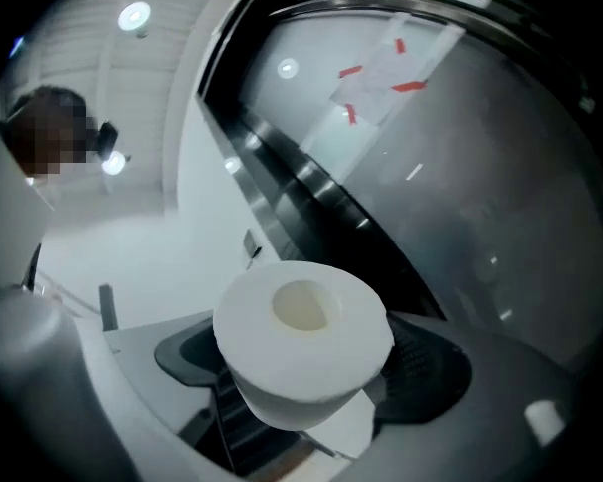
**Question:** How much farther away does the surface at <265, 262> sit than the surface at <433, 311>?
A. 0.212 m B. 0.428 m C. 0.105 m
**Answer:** A. 0.212 m

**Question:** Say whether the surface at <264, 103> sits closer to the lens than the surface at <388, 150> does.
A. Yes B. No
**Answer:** B. No

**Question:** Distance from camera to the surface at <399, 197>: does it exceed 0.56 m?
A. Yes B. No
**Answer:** B. No

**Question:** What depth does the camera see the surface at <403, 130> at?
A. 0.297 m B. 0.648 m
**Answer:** A. 0.297 m

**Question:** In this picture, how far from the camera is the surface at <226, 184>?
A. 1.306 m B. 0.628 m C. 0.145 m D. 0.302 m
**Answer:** B. 0.628 m

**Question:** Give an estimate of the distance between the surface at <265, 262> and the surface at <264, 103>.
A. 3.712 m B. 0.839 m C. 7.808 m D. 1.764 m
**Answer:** B. 0.839 m

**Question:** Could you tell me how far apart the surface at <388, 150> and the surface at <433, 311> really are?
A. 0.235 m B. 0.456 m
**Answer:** B. 0.456 m

